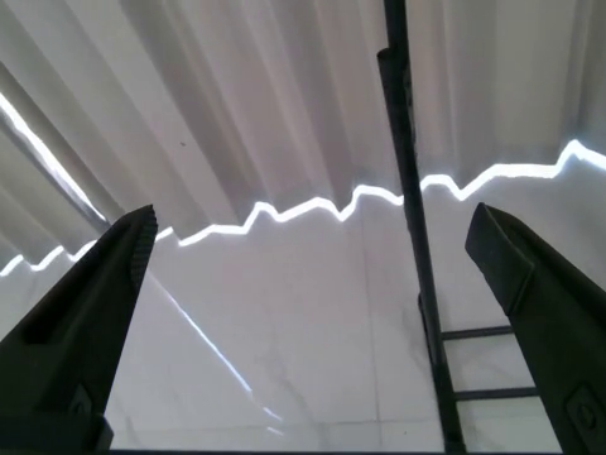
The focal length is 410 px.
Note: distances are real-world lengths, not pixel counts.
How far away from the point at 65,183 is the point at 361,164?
976mm

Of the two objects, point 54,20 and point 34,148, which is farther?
point 34,148

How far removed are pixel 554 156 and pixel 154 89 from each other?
1.123 metres

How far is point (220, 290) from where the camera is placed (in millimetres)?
1223

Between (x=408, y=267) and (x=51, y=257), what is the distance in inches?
52.44

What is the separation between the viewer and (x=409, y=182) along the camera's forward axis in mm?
524

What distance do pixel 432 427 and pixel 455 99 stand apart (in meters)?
0.764

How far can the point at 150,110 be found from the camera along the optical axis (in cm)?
109.3

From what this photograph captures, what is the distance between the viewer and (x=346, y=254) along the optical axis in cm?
119.6

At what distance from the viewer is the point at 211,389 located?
1.012 meters

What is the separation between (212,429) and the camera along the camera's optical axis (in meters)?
0.944

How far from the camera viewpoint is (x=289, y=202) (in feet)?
4.477

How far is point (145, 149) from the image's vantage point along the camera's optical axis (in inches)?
47.10

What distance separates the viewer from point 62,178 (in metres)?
1.313

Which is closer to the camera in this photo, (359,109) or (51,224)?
(359,109)

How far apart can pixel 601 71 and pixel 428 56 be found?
0.465 meters

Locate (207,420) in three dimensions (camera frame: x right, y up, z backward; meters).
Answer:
(-0.229, -0.459, -0.961)

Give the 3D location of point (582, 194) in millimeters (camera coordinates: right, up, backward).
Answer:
(737, 88, -1128)

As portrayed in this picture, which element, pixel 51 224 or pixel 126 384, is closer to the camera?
pixel 126 384

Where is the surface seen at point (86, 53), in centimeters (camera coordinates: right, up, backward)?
(-53.4, 42.7, -98.0)

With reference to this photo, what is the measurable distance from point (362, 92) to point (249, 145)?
0.361 meters
